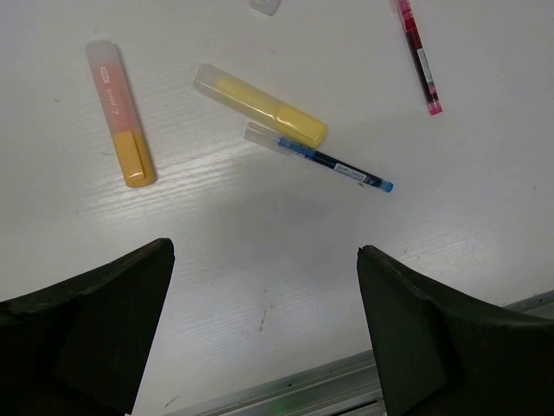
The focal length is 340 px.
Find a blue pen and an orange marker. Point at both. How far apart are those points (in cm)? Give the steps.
Blue pen: pixel (258, 134), depth ≈ 29.5 cm
Orange marker: pixel (105, 61), depth ≈ 27.2 cm
Offset in the image plane ≈ 13.5 cm
Depth offset = 29.5 − 27.2 = 2.3 cm
Total distance = √(offset in the image plane² + depth offset²) = √(13.5² + 2.3²) = 13.7 cm
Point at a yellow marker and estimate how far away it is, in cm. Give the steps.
Location: (214, 82)
Opposite edges: (198, 74), (323, 138)
Span in pixels = √((323 − 198)² + (138 − 74)²) = 140 px
Physical span ≈ 11.7 cm
Distance = focal length × physical span / span in pixels = 340 × 11.7 / 140 = 28.4 cm
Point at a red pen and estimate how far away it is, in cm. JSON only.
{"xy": [420, 65], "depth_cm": 29.9}
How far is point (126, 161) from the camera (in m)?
0.274
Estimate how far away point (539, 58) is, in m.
0.314
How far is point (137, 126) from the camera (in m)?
0.280
